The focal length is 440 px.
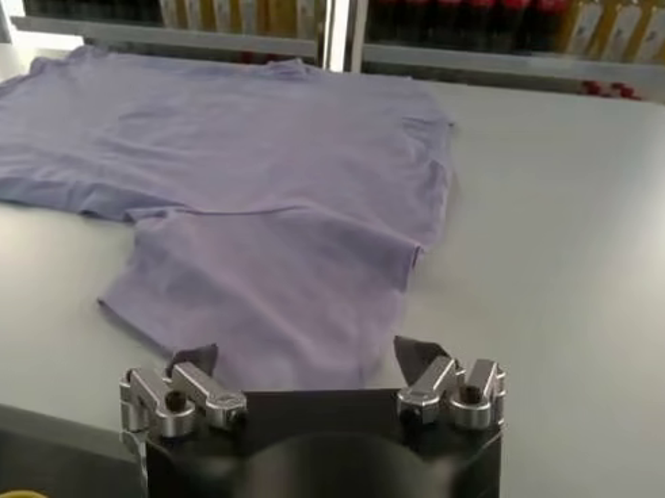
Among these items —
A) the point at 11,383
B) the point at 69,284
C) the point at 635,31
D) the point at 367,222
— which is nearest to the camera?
the point at 11,383

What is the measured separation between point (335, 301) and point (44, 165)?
28.9 cm

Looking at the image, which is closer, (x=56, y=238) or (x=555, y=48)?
(x=56, y=238)

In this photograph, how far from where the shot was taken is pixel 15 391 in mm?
204

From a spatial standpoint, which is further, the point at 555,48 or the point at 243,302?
the point at 555,48

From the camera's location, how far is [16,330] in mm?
233

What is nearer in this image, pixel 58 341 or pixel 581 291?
pixel 58 341

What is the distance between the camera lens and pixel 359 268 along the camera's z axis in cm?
29.2

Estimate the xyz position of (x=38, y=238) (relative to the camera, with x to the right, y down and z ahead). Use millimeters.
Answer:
(-208, -7, 297)

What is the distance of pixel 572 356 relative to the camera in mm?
253

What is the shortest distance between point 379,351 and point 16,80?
0.574m

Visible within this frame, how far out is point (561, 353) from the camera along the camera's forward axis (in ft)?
0.833

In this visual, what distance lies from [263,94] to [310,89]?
0.206ft

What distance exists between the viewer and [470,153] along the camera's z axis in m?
0.455

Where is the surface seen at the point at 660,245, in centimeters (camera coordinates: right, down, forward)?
(24.0, -0.2, 34.4)

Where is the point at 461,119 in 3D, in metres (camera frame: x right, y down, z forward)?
(0.147, -0.149, 0.524)

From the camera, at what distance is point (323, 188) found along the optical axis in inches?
14.52

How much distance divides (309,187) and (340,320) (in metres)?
0.148

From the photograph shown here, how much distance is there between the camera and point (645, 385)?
0.243 m

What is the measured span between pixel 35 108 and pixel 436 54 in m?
0.882

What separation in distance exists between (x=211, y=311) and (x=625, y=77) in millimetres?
1138

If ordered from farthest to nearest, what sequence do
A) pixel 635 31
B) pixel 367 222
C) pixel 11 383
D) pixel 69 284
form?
pixel 635 31 > pixel 367 222 > pixel 69 284 > pixel 11 383

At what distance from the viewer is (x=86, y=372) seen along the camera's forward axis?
21.7cm
